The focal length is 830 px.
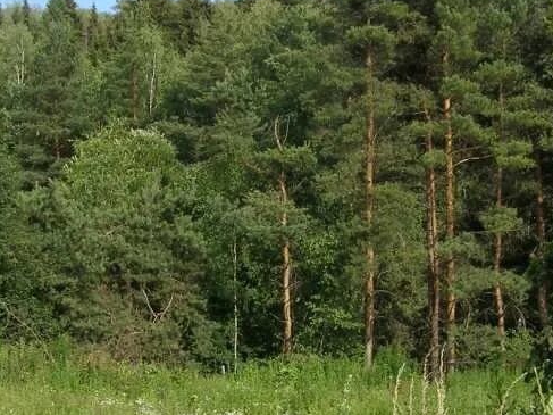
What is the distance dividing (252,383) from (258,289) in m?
6.80

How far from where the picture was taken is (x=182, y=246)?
20.0 m

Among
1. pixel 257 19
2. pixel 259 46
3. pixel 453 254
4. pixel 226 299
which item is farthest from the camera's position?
pixel 257 19

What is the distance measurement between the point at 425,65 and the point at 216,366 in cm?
876

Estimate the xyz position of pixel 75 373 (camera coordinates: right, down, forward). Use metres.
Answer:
(-3.57, 2.94, 14.52)

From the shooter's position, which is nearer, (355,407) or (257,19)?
(355,407)

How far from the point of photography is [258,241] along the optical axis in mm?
21036

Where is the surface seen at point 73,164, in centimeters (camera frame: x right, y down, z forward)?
(-719, -153, 2907)

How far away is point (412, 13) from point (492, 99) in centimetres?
337

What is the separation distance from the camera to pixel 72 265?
19.0 metres

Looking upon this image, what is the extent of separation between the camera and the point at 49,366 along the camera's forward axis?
15.3 m

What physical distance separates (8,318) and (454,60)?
11.3 m

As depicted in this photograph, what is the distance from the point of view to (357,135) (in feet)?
60.0

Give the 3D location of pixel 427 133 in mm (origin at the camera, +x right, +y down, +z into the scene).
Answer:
(3237, -1584, 18110)

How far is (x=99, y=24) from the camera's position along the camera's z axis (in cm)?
5957

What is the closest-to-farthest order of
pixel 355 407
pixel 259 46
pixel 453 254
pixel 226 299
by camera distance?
pixel 355 407 → pixel 453 254 → pixel 226 299 → pixel 259 46

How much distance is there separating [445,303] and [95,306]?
322 inches

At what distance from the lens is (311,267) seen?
21.1m

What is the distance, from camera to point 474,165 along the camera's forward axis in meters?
21.6

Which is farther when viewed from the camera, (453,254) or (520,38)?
(520,38)

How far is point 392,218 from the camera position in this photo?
730 inches

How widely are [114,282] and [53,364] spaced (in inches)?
167

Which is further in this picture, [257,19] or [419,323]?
[257,19]
